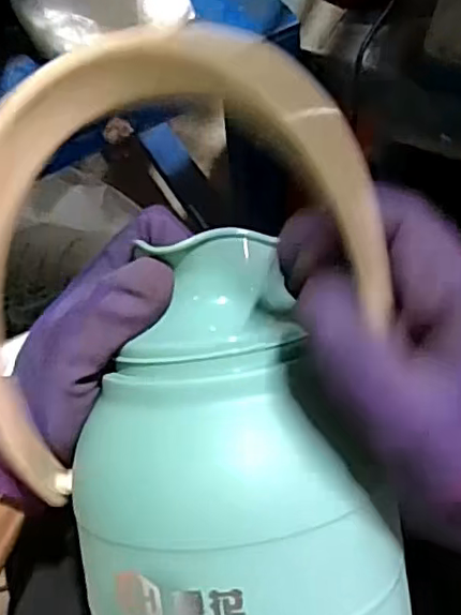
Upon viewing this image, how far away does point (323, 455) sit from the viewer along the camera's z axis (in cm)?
25.2

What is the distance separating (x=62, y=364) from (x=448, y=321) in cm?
15.8

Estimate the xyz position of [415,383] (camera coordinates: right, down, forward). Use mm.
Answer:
(63, 26, 217)

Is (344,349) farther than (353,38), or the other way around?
(353,38)

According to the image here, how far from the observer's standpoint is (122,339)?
271mm

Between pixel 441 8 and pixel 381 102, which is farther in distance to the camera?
pixel 381 102

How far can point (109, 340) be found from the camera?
270 millimetres

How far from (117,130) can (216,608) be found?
402 millimetres

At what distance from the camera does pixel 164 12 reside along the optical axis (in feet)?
1.731

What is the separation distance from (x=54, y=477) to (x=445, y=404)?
17.9 cm

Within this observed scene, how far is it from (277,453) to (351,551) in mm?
49

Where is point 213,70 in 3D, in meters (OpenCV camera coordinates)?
(-0.005, -0.075, 0.202)

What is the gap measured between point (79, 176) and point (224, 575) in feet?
1.900

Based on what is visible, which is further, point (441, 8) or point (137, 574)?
point (441, 8)

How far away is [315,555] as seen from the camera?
24.9cm

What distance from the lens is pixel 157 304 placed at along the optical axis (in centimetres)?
26.8

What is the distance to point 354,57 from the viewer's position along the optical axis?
0.627 meters

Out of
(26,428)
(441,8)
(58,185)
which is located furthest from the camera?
(58,185)

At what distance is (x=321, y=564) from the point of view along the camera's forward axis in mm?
249

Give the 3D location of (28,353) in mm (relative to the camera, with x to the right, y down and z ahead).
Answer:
(-86, 19, 280)

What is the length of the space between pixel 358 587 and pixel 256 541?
0.156 feet

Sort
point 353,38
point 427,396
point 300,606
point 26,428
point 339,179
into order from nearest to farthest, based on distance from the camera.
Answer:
point 339,179 < point 427,396 < point 300,606 < point 26,428 < point 353,38

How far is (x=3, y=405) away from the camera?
0.864ft
